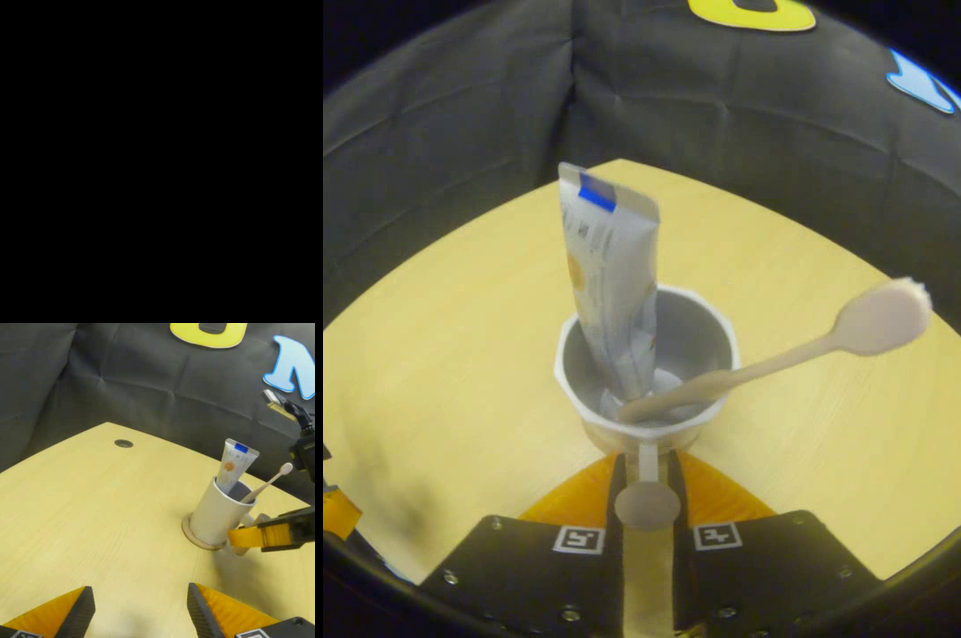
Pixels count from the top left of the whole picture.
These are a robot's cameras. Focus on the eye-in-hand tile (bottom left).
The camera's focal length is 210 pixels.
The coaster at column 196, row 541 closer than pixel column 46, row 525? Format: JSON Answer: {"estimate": false}
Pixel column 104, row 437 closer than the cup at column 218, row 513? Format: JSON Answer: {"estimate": false}
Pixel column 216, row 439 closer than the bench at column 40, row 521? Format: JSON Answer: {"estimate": false}
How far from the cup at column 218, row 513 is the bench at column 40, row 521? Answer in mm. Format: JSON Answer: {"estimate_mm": 278}
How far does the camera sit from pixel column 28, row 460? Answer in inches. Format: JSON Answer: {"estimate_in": 15.4}
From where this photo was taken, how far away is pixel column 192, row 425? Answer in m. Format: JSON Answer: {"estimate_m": 0.813}
